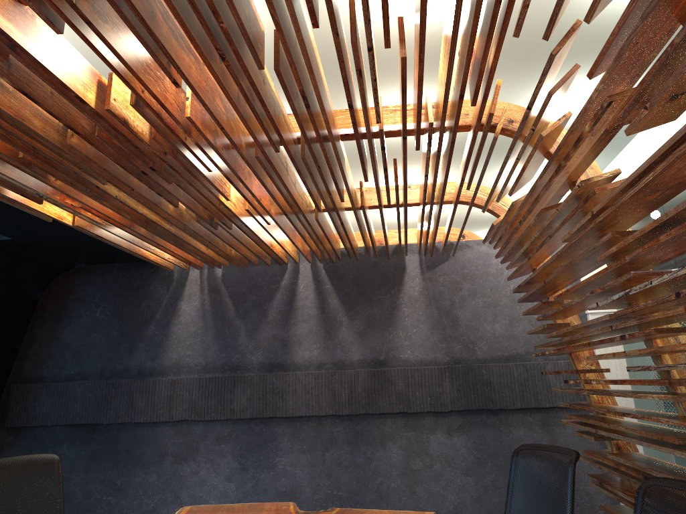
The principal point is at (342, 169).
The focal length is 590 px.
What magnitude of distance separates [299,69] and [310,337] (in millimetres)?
4514

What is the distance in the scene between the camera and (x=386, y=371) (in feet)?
20.7

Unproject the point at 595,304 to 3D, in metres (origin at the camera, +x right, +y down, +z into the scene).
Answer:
(1.41, 0.76, 3.28)

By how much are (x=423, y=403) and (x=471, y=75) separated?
4.38 m

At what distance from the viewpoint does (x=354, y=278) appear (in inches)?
264

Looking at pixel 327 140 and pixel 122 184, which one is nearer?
pixel 327 140

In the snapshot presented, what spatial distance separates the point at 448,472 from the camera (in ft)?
19.5

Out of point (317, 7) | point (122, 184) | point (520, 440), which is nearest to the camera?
point (317, 7)

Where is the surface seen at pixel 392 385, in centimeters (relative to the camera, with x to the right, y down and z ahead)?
(52, 230, 626)

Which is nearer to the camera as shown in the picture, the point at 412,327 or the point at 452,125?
the point at 452,125

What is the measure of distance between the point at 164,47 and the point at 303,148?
137 cm

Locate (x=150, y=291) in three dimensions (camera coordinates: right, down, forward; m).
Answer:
(-2.26, 1.44, 6.90)

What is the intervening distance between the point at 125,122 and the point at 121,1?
102cm

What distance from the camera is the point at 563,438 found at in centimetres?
594

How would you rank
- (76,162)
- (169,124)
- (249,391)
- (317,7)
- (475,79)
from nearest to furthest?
(317,7) → (475,79) → (169,124) → (76,162) → (249,391)

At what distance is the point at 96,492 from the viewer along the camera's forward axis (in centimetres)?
623

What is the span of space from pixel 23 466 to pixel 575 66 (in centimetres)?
432

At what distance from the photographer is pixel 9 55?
2.57 meters

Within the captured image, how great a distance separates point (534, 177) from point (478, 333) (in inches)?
70.5

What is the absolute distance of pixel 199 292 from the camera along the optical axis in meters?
6.84

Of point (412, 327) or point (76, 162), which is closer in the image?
point (76, 162)

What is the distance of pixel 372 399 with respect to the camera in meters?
6.23

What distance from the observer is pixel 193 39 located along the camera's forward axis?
2.31 metres
